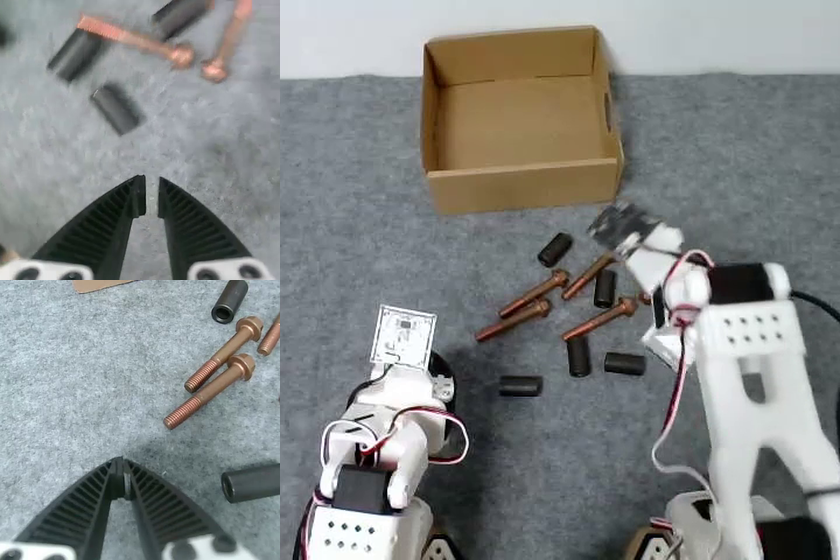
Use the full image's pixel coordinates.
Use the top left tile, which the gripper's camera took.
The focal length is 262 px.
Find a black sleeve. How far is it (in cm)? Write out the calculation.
Position in the image: (116, 108)
Edge pixels: (100, 87), (133, 128)
Size in the image = √((133 - 100)² + (128 - 87)²) = 53 px
True size ≈ 3.7 cm
Distance from the camera = focal length · true size / size in the image = 262 · 3.7 / 53 = 18.3 cm
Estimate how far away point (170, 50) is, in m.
0.181
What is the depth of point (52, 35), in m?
0.171
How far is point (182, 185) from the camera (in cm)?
21.3
